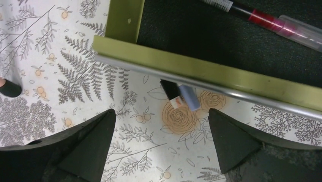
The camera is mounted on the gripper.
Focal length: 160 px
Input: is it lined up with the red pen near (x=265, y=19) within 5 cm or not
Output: no
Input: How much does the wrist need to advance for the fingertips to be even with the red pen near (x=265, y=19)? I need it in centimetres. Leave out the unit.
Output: 5.0
